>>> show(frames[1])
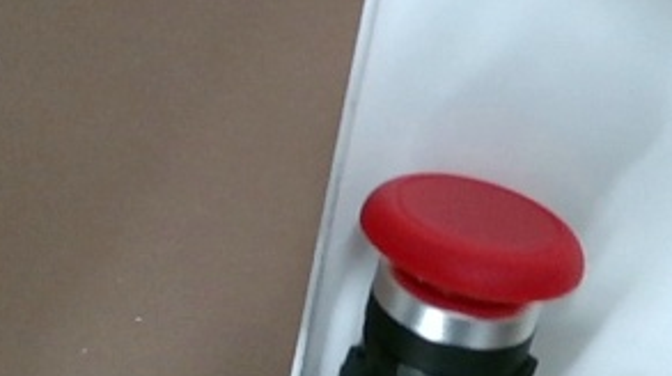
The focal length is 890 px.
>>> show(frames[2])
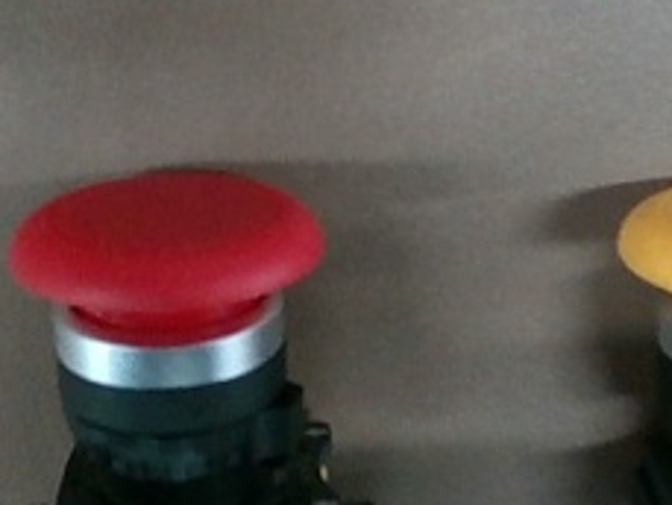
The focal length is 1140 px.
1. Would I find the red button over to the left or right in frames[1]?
right
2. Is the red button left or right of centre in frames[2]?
left
